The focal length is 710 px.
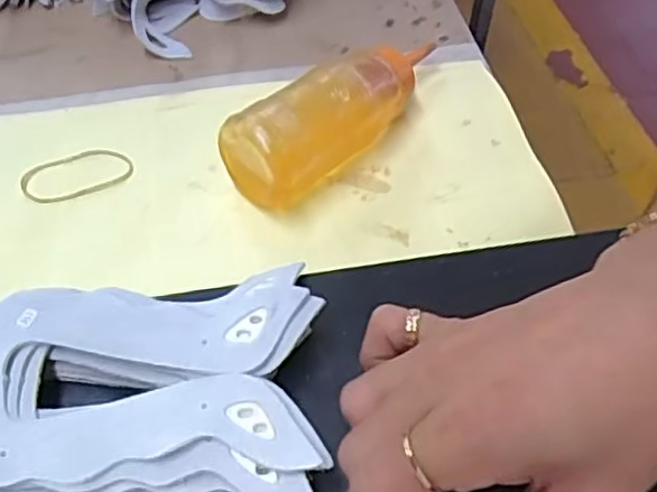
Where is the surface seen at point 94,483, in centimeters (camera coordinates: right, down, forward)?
(-7.9, 7.9, 24.5)

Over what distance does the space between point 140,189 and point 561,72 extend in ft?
4.458

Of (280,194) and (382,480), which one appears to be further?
(280,194)

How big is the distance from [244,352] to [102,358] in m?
0.055

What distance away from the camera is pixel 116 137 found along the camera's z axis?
1.289 feet

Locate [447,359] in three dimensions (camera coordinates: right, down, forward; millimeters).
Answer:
(37, 35, 235)

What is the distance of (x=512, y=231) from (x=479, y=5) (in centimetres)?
99.2

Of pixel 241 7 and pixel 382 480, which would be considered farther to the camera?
pixel 241 7

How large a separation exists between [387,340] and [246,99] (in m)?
0.198

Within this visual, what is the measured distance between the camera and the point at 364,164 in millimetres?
387

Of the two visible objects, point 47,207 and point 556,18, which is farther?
point 556,18

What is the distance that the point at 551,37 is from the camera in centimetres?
161.5

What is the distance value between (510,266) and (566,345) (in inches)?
4.21

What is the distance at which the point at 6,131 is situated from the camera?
1.278 ft

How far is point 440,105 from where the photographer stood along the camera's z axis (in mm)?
417

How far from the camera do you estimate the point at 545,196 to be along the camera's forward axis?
37.2cm

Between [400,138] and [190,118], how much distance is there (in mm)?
121

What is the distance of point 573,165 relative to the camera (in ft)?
4.635

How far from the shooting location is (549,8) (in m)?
1.670

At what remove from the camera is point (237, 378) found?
26.3 centimetres

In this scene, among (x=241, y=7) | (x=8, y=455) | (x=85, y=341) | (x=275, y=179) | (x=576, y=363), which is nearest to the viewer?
(x=576, y=363)

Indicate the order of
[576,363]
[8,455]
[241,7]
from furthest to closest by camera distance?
[241,7] > [8,455] > [576,363]

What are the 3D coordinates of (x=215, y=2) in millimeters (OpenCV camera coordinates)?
(-73, -159, 447)
